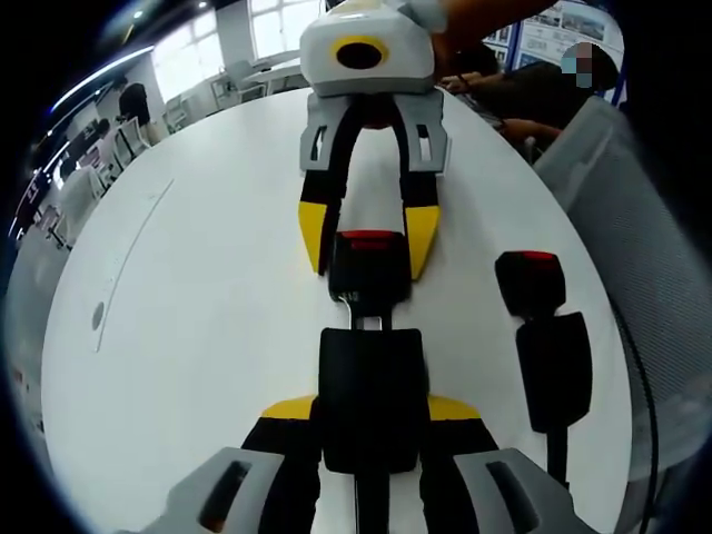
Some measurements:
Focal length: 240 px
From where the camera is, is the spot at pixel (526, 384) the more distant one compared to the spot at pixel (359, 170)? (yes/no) No
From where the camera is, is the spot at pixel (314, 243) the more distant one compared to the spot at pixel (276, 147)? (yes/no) No
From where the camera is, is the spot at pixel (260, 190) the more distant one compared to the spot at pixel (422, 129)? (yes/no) Yes
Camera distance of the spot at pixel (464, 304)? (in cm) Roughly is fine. 15 centimetres
